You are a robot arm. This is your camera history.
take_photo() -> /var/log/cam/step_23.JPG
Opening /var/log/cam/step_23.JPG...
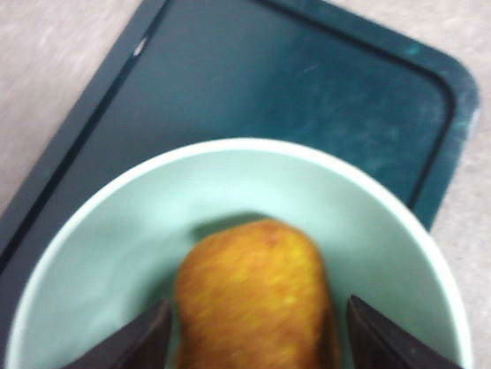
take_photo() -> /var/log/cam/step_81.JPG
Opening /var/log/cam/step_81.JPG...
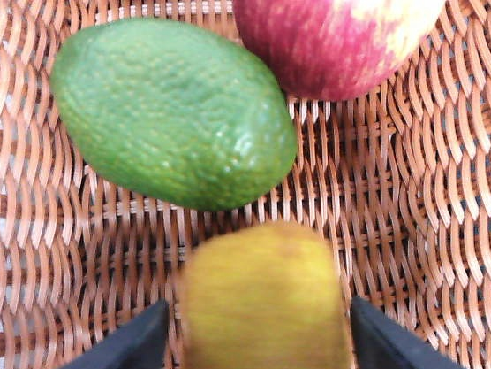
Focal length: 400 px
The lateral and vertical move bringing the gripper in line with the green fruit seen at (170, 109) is 0.027 m left and 0.058 m up.
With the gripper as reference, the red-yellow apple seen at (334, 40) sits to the right.
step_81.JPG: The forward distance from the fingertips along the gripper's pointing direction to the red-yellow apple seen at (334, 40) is 0.025 m.
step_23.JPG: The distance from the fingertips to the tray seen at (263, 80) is 0.114 m.
